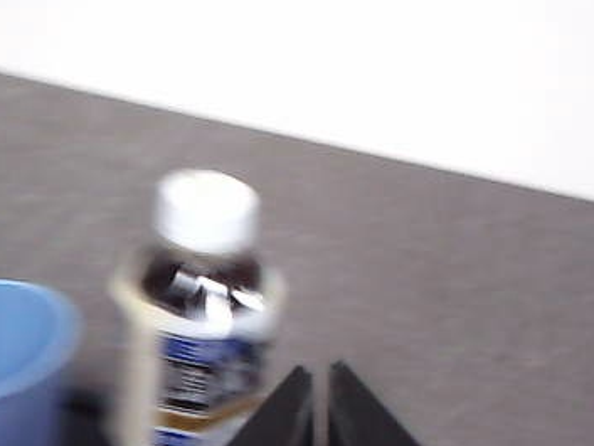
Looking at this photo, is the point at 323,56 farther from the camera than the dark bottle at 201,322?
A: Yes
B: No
A
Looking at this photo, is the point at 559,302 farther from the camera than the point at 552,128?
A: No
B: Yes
A
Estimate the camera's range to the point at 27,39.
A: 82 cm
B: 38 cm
A
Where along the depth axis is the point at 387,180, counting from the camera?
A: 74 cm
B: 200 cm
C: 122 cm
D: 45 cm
A
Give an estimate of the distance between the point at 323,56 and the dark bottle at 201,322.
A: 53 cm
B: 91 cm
A
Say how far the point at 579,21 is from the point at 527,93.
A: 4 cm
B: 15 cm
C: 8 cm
C
